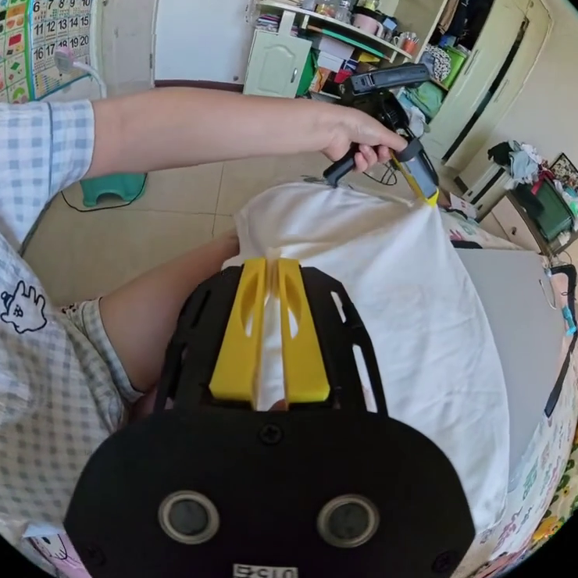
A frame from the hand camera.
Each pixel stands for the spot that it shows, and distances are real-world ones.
How long would a straight line from the spot at column 212, row 395 to the spot at column 297, row 390 be? Roughly is fine. Tell me briefly. Answer: Somewhere around 3 cm.
closer one? the spot at column 233, row 84 / the spot at column 297, row 390
Tell me briefly. Answer: Going with the spot at column 297, row 390.
What distance separates the spot at column 224, row 355 from the spot at column 365, row 422? Roughly is fine. Tell me briefly. Answer: About 5 cm apart.
camera to the spot at column 224, row 355 distance pls
Roughly is fine. Tell me briefly. Answer: Maybe 7 cm.
How far is the spot at column 233, row 84 to the spot at column 135, row 272? Roughly is fine. Tell me briefly. Answer: Approximately 190 cm.
distance camera the spot at column 365, row 422
Roughly is fine. Tell me briefly. Answer: The spot at column 365, row 422 sits about 5 cm away.
